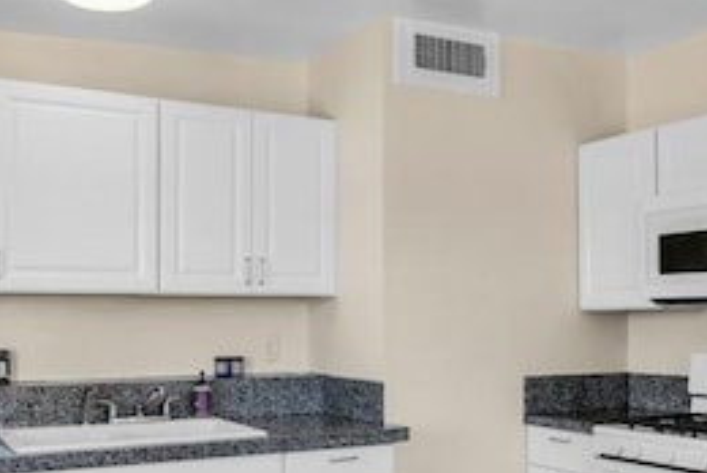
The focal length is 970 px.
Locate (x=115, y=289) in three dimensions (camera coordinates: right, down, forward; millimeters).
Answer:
(-876, 204, 3663)

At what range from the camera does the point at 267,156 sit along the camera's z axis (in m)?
3.96

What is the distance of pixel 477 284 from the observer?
4.00 m

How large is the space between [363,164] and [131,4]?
3.54ft

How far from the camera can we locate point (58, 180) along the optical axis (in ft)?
11.8

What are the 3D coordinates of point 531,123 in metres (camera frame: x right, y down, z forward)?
(0.76, -0.47, 4.17)

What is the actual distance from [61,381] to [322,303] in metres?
1.12

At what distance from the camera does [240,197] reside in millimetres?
3885

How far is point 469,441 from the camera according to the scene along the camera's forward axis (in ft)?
12.8

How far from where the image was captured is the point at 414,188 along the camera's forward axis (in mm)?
3870

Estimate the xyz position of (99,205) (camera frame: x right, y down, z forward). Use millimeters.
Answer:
(-921, -104, 3647)

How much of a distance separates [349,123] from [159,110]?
30.0 inches

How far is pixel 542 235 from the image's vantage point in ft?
13.7

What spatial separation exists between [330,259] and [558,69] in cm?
128

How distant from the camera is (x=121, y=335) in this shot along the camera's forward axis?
3.96 meters

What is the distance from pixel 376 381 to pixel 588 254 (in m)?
1.11

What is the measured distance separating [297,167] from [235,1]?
0.70 meters

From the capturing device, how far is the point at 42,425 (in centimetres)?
368
